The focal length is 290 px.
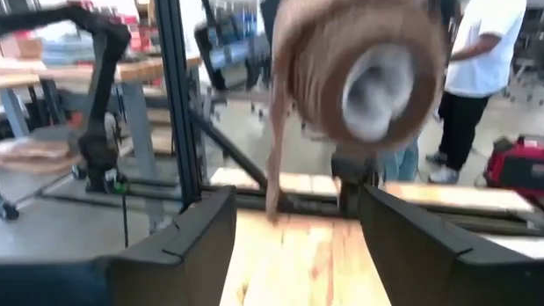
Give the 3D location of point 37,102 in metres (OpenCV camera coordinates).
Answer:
(-1.957, -0.421, 2.334)

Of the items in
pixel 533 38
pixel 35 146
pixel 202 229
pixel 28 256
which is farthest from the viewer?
pixel 533 38

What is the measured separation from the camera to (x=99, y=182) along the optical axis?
676 millimetres

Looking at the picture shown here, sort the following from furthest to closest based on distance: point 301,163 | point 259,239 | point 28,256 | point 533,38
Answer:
point 533,38 > point 301,163 > point 28,256 > point 259,239

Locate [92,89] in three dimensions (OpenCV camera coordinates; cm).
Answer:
(-40.0, -14.2, 62.7)

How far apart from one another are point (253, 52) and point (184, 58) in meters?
0.353

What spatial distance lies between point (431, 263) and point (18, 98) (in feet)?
10.863

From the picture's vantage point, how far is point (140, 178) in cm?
72.9

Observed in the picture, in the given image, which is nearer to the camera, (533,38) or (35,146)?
(35,146)

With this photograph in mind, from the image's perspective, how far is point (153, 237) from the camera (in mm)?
66

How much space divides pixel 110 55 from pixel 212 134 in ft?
0.961

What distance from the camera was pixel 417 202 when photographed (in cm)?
62.6

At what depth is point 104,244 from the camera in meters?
1.633

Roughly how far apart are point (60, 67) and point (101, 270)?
1504 mm

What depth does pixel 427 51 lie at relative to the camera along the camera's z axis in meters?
0.073

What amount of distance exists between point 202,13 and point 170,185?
21.52 inches

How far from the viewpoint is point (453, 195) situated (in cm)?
66.6

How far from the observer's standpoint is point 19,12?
0.506 metres

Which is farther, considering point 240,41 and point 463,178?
point 463,178

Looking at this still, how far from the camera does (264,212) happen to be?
62.4 cm

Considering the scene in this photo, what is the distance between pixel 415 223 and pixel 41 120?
303.9 cm

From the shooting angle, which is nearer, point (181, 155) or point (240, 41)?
point (240, 41)

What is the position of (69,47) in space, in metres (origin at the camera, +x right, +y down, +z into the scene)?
(-0.854, -0.448, 1.183)
